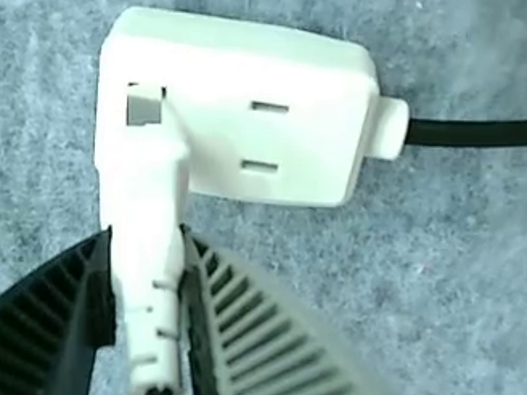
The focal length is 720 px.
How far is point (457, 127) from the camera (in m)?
0.148
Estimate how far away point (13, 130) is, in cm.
15.1
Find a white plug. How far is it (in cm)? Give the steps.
Location: (281, 111)
Edge pixels: (99, 89), (405, 135)
Apparent size = √((405 - 99)² + (135 - 89)²) = 309 px
Actual size ≈ 6.0 cm
Distance from the camera = focal length × actual size / apparent size = 720 × 6.0 / 309 = 14.0 cm
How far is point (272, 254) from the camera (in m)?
0.164
